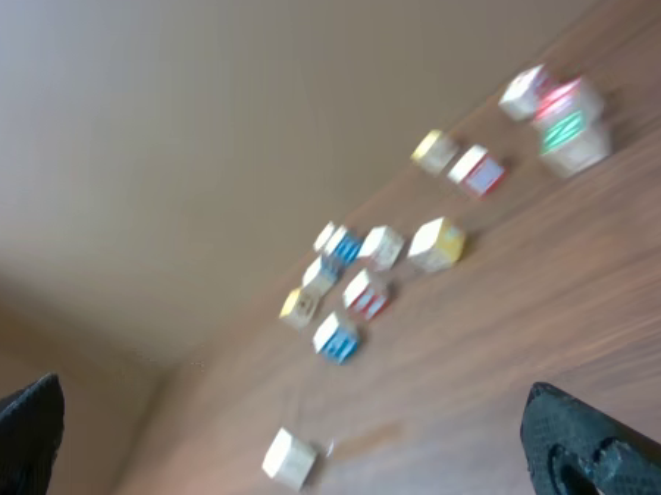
Input: Does a 80 mm opening suffice to grasp the cat cube at x=335, y=340 across its width? Answer yes or no.
Output: Yes
Input: I'm wondering whether the red-faced cube at x=367, y=290 is less wide than 20 mm. Answer yes or no.
Output: No
Input: Which is the more faraway one, the cat cube at x=335, y=340 or the bird cube at x=290, y=456?
Output: The cat cube
Input: How far back from the lens is the red-faced cube at x=367, y=290? Measure in mm. No need to be exact.
Output: 466 mm
Input: How far away from the viewer does the yellow-sided cube at x=295, y=316 sit? Measure in mm. No need to be exact.
Output: 601 mm
